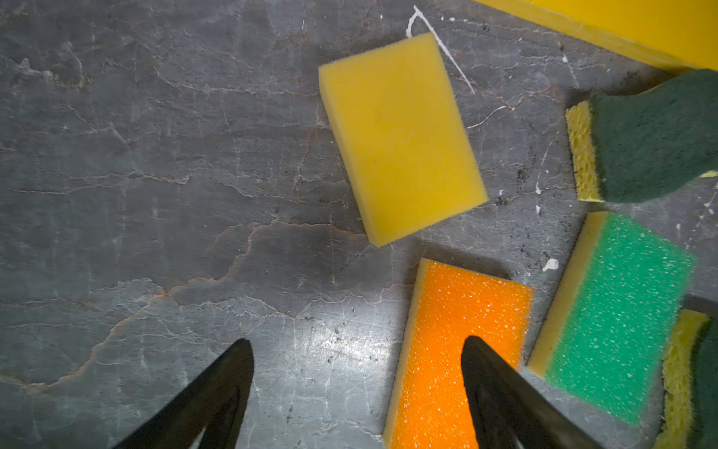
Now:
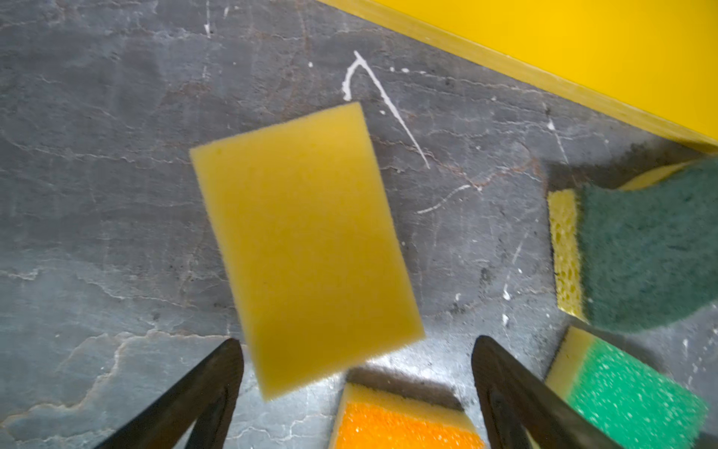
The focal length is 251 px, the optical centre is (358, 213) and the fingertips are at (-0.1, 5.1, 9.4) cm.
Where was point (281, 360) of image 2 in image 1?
[387, 217]
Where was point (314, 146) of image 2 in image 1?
[403, 63]
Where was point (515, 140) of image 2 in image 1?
[538, 71]
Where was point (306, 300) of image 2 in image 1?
[403, 174]
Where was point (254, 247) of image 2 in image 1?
[366, 136]
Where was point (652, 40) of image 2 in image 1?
out of view
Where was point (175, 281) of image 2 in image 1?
[290, 183]
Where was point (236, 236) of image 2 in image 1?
[353, 129]
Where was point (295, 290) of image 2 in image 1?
[395, 167]
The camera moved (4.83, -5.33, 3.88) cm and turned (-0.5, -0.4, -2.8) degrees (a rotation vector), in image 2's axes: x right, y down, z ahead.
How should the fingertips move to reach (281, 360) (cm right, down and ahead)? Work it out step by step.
In image 1: (387, 217)
Lens distortion: small
With the camera's turn undone = (387, 217) rotated by (0.5, 0.4, 2.8) degrees = (389, 216)
Parallax in y = 216 - 360 = -144 px
Pixels from centre = 216 - 213 = 3 px
Depth = (focal length · move down - pixels from centre · move ahead) / parallax = (251 · (-5.33) - 3 · 3.88) / (-144) = (-1337.83 - 11.64) / (-144) = -1349.47 / (-144) = 9.4 cm
Right of the camera ≈ -2.9 cm
Down from the camera ≈ 5.1 cm
Offset = (right, down, depth) - fingertips = (-2.9, 5.1, 9.4) - (-0.1, 5.1, 9.4) = (-2.8, 0.0, 0.0) cm
Between the fingers? maybe
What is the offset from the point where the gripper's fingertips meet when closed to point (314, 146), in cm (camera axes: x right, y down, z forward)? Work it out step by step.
In image 1: (403, 63)
Lens distortion: small
With the camera's turn undone = (403, 63) rotated by (0.5, 0.4, 2.8) degrees = (412, 62)
Parallax in x = 412 - 314 = 98 px
Pixels from centre = 412 - 358 = 54 px
Depth = (focal length · move right - pixels from centre · move ahead) / parallax = (251 · 4.83 - 54 · 3.88) / 98 = (1212.33 - 209.52) / 98 = 1002.81 / 98 = 10.2 cm
Right of the camera = (x - centre x) · depth / focal length = (314 - 358) · 10.2 / 251 = -1.8 cm
Down from the camera = (y - centre y) · depth / focal length = (146 - 213) · 10.2 / 251 = -2.7 cm
Offset = (right, down, depth) - fingertips = (-1.8, -2.7, 10.2) - (-0.1, 5.1, 9.4) = (-1.7, -7.8, 0.8) cm
Between the fingers? no
